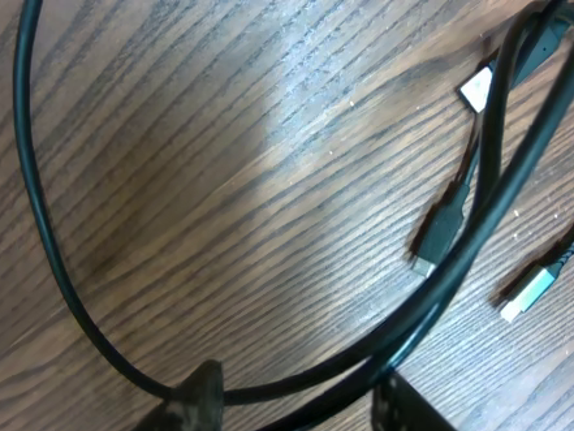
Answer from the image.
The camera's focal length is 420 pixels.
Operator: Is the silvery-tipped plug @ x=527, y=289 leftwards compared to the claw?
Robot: No
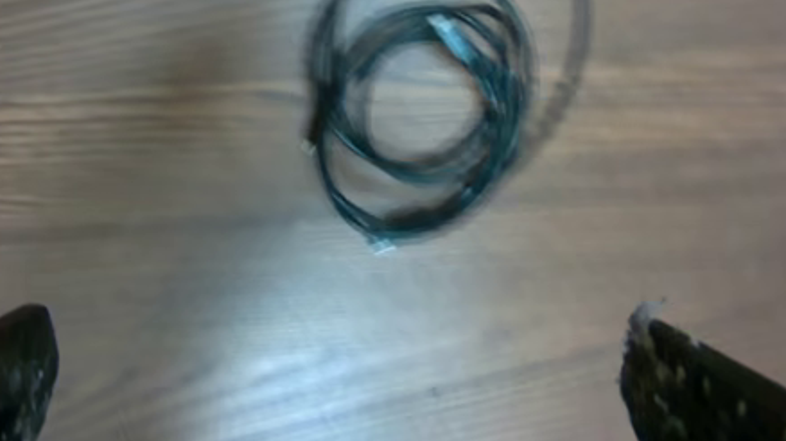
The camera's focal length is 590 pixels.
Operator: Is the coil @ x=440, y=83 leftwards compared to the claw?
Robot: No
